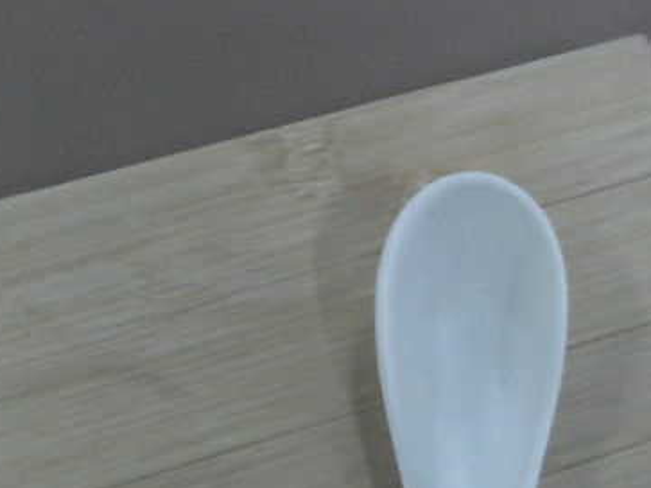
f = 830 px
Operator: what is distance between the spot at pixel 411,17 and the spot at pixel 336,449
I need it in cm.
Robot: Roughly 11 cm in a straight line.
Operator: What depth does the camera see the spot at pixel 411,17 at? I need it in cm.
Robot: Looks like 21 cm.
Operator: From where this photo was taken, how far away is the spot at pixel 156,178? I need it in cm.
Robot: Approximately 19 cm.
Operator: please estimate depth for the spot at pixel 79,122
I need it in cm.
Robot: 20 cm, roughly.
